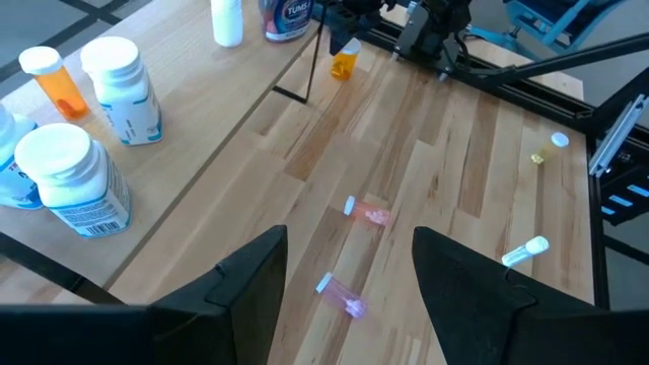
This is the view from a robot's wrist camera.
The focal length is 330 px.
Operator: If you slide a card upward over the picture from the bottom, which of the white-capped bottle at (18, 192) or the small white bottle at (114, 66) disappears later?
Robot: the small white bottle
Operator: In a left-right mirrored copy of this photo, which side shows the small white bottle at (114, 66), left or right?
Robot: right
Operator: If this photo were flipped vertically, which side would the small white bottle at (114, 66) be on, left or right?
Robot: left
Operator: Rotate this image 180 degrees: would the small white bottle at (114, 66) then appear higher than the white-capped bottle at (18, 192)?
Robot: no
